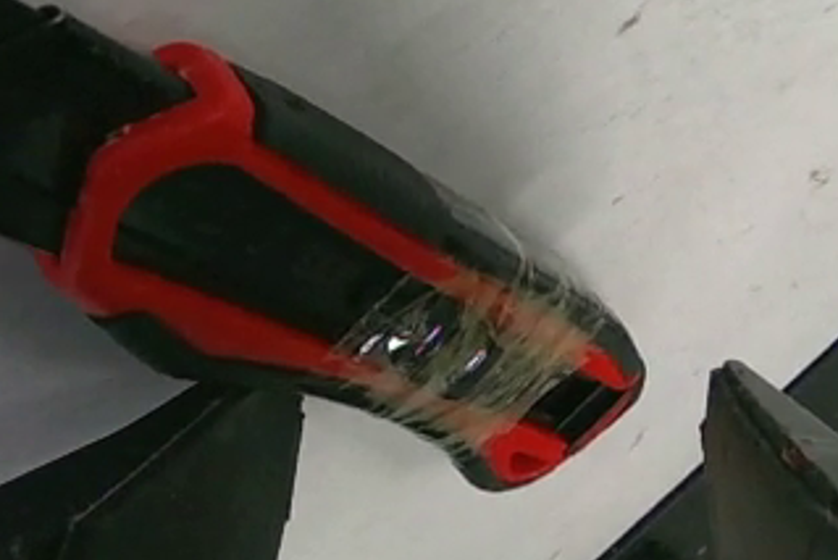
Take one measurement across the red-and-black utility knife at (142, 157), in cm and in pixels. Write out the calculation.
True span ≈ 2.6 cm
Opposite edges: (74, 294), (198, 47)
Span in pixels = sqrt((198 - 74)^2 + (294 - 47)^2) = 276 px
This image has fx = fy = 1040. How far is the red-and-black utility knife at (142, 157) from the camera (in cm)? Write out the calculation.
Depth = focal length * true span / span in pixels = 1040 * 2.6 / 276 = 9.8 cm
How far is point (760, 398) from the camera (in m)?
0.124
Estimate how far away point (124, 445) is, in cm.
10.5
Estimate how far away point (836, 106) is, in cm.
21.3
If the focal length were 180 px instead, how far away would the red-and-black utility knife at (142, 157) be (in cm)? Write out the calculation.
Depth = focal length * true span / span in pixels = 180 * 2.6 / 276 = 1.7 cm
